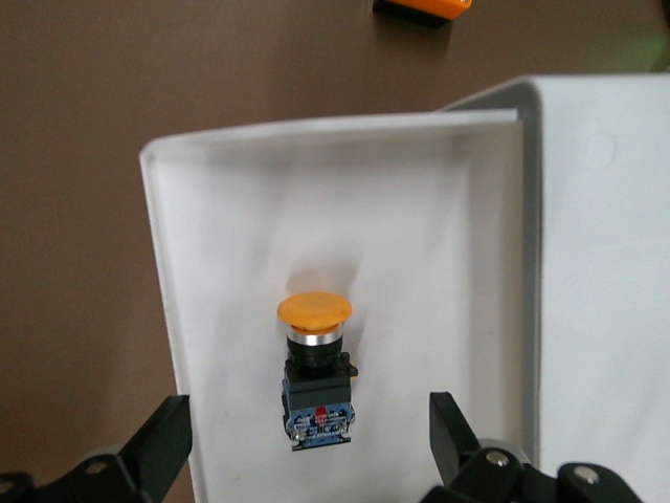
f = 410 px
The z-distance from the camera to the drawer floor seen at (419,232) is 224 millimeters.
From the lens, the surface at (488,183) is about 206 millimeters away.
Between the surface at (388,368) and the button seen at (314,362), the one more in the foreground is the button seen at (314,362).
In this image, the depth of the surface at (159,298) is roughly 420 millimeters.
